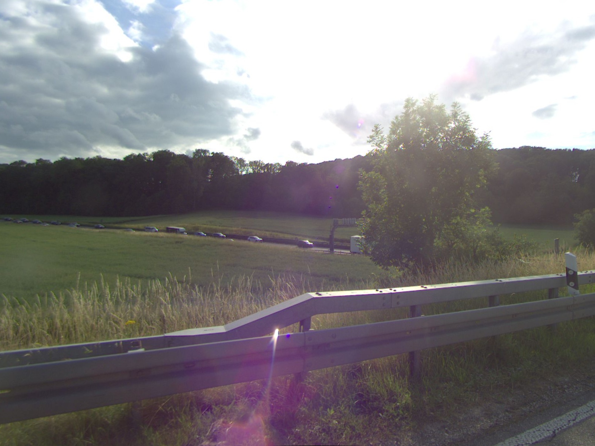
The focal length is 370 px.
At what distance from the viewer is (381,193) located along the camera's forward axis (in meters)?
14.3

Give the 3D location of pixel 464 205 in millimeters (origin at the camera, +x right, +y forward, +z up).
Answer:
(6435, 13721, 643)

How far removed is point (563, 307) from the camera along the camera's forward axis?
4.68 m

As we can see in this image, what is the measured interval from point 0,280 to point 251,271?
1935cm

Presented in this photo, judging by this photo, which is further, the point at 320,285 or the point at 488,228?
the point at 320,285

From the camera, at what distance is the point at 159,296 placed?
24.1 m

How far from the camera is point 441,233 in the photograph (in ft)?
43.5

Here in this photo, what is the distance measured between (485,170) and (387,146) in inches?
144

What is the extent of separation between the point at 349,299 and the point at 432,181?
13905 millimetres

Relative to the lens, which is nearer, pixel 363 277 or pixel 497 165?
pixel 497 165

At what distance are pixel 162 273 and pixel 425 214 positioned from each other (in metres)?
28.1

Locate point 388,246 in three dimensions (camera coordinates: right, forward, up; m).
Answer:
(3.35, 13.20, -0.84)

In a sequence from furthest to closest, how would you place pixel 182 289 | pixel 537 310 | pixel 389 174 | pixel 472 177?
pixel 182 289
pixel 389 174
pixel 472 177
pixel 537 310

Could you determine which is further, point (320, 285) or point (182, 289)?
point (320, 285)

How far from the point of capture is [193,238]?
255 feet

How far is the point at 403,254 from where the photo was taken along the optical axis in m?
15.2

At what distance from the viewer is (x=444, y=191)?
12.6 m

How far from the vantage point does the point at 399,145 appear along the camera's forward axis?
43.3 feet

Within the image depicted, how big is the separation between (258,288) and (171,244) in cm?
4727

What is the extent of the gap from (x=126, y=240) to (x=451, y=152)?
75923 millimetres

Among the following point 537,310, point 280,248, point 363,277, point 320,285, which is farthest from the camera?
point 280,248

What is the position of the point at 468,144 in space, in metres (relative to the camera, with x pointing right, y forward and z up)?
(5.84, 12.18, 2.58)

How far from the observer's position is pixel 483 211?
1418 centimetres
